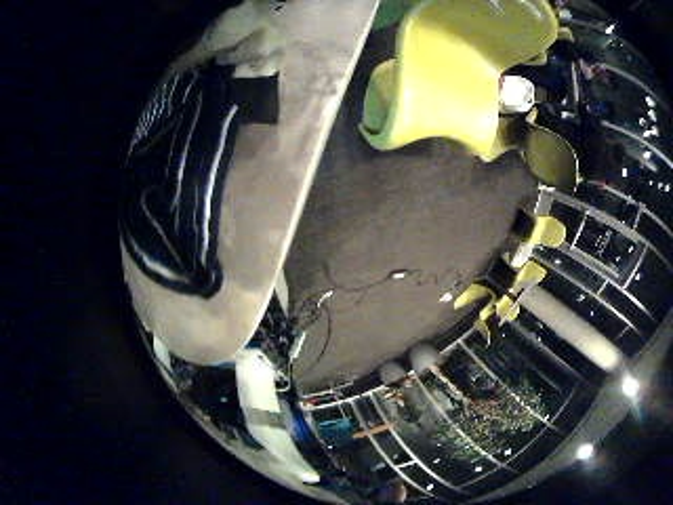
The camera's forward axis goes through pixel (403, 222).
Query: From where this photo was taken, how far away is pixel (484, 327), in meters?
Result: 1.698 meters
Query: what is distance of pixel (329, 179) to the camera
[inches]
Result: 29.8 inches
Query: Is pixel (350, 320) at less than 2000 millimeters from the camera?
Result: Yes
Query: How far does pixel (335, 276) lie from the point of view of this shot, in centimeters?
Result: 100.7 centimeters
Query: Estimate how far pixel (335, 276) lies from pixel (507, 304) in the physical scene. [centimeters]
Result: 292.6 centimeters
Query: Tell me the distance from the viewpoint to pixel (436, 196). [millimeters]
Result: 1165 millimeters
